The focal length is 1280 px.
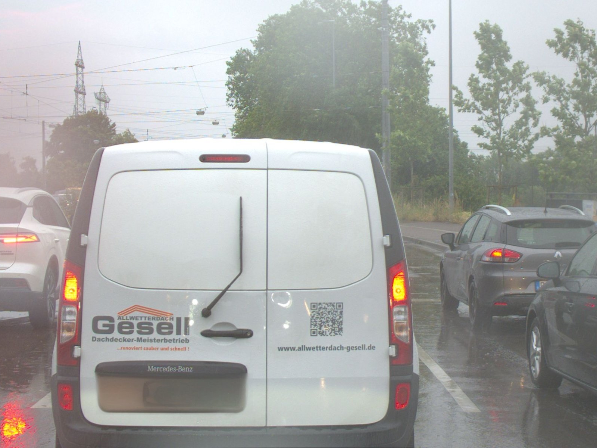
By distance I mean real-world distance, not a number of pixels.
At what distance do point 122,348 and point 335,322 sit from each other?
97 cm

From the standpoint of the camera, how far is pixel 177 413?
18.8ft

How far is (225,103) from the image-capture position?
5.77 m

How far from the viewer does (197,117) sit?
5.83 meters

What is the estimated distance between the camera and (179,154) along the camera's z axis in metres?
5.86

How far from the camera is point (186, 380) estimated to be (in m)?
5.78

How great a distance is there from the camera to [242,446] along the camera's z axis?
5756mm

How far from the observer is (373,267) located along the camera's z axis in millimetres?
5807

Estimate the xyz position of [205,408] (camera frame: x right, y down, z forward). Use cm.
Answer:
(-42, 83, 575)

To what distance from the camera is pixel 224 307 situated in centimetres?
577

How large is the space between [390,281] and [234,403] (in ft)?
2.94

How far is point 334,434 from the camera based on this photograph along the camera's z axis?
5773 mm

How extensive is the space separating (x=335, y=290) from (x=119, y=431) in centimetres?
115

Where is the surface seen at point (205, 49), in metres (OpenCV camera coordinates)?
(-0.42, -0.78, 5.72)

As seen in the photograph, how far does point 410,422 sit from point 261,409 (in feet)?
2.25

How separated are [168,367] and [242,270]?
55cm

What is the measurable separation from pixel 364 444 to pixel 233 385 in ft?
2.15

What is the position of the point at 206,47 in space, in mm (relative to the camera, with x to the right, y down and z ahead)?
(-413, -789, 5766)
